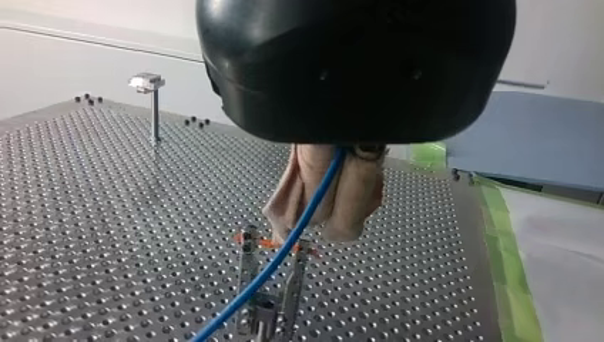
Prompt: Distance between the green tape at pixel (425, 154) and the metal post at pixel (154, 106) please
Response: 51.6 centimetres

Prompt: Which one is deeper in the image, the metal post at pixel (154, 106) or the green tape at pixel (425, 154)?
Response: The green tape

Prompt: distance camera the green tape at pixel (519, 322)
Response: 44.3 centimetres

